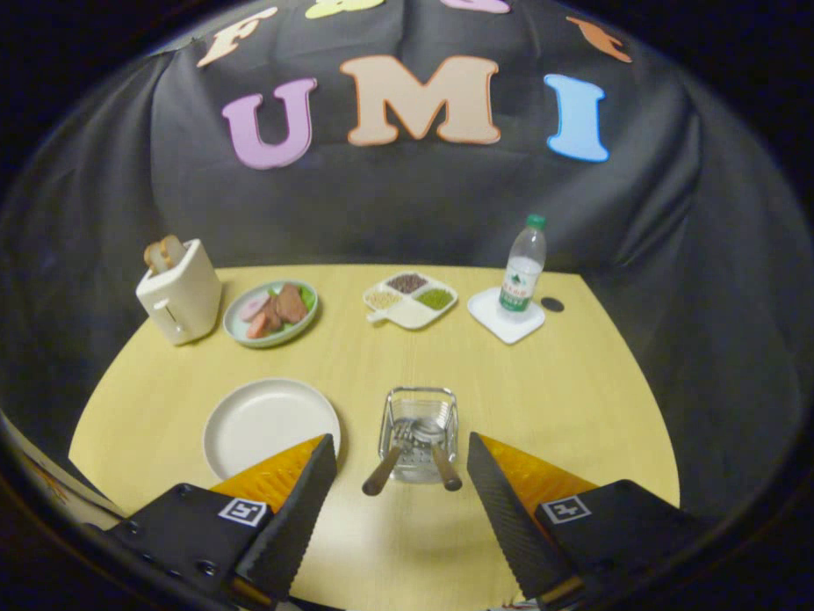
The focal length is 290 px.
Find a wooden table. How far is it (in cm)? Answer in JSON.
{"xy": [543, 413], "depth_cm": 37.2}
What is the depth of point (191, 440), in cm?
32.6
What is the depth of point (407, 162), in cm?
53.2
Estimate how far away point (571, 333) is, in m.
0.494
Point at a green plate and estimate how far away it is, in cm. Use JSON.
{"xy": [234, 327], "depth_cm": 52.8}
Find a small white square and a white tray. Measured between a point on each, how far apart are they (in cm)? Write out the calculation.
Small white square: at (496, 320), depth ~ 52.3 cm
White tray: at (410, 301), depth ~ 57.3 cm
Offset in the image plane ~ 16.8 cm
Depth offset = 57.3 - 52.3 = 5.0 cm
Distance = sqrt(offset in the image plane**2 + depth offset**2) = sqrt(16.8**2 + 5.0**2) = 17.5 cm
